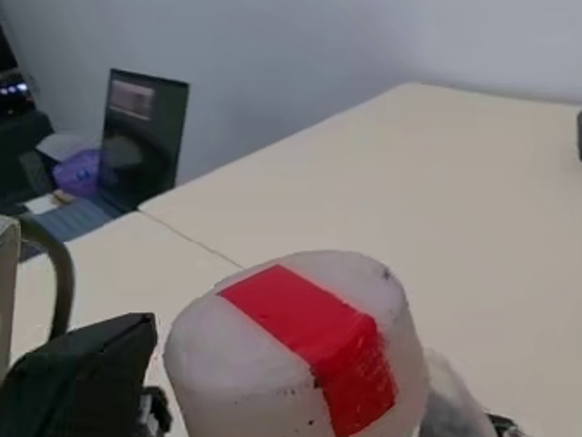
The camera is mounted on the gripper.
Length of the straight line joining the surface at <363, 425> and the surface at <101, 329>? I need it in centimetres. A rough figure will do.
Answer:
4 cm
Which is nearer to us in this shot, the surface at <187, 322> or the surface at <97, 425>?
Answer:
The surface at <97, 425>
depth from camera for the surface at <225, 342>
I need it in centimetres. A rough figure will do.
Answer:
9 cm
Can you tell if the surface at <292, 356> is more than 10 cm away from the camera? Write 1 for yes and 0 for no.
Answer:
0
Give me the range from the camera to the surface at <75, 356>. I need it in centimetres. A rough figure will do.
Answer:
8 cm
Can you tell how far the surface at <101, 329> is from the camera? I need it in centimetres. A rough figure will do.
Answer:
9 cm
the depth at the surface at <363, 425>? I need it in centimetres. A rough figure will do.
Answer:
9 cm
